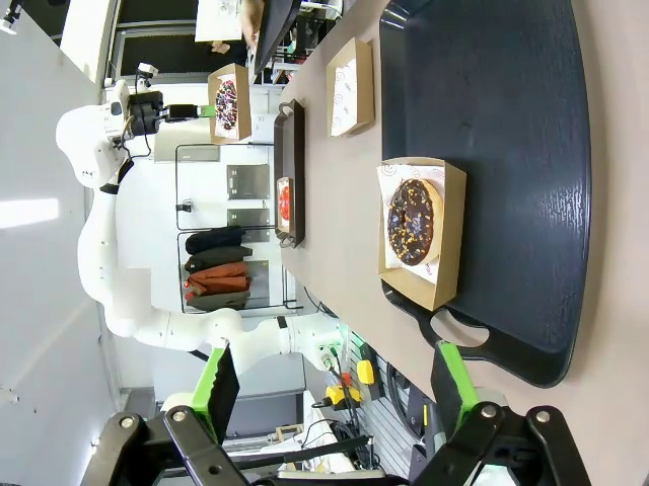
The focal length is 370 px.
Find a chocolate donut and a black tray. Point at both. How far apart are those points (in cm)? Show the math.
Chocolate donut: at (416, 217), depth ≈ 36.8 cm
Black tray: at (483, 90), depth ≈ 29.5 cm
Offset across the image ≈ 12.4 cm
Depth offset = 36.8 − 29.5 = 7.3 cm
Distance = √(offset across the image² + depth offset²) = √(12.4² + 7.3²) = 14.4 cm
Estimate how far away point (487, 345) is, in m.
0.294
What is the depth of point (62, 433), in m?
2.132
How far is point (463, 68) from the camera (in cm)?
31.4
